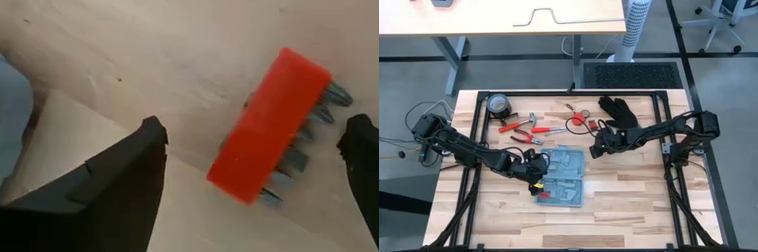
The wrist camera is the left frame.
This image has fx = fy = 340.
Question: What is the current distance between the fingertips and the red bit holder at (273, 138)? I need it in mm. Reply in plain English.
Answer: Measured from the fingertips, the red bit holder at (273, 138) is 9 mm away.

